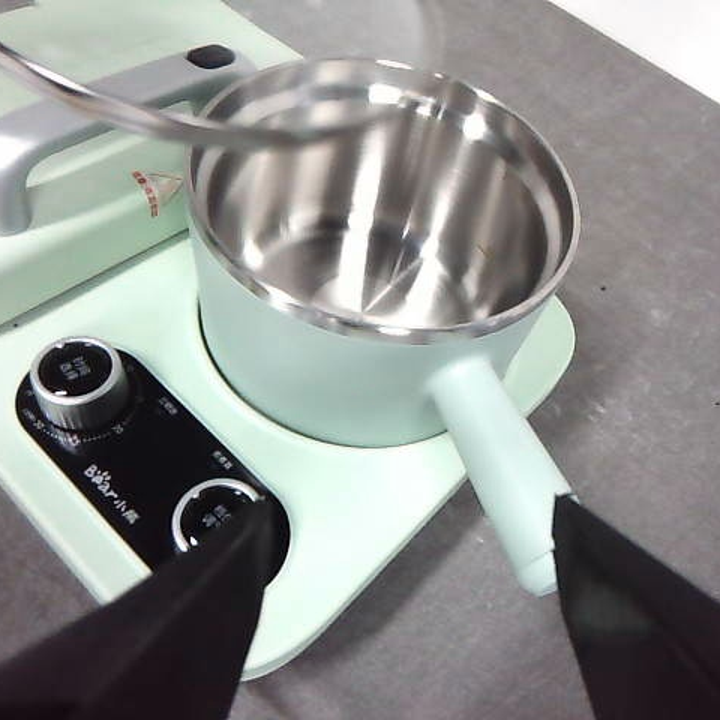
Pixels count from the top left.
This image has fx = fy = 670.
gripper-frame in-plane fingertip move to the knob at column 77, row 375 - 13.0 centimeters left; 3.0 centimeters down
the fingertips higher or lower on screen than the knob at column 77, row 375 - lower
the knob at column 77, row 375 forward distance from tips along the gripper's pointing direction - 14.0 centimeters
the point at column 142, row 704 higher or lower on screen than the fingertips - lower
